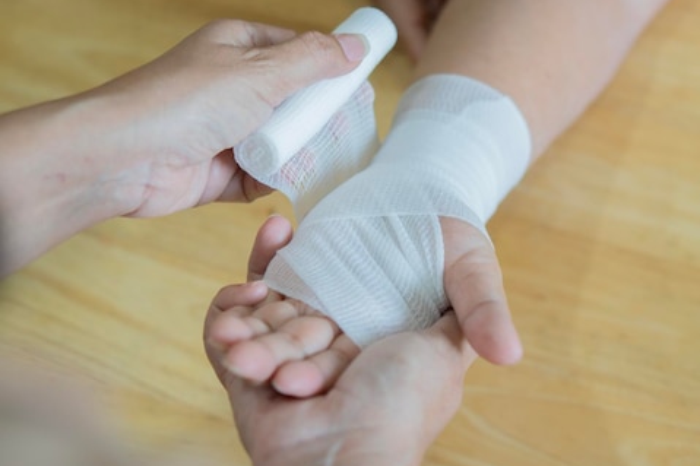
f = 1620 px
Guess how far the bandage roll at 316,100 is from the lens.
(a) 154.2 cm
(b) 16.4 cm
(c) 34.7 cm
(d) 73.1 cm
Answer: d
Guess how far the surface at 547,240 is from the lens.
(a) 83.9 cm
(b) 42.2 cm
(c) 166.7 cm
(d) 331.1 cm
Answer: a
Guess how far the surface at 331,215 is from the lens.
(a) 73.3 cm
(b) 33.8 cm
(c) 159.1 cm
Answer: a
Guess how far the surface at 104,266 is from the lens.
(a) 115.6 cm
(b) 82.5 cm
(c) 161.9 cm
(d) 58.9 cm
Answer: b
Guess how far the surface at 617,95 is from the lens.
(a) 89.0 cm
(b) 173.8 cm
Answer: a
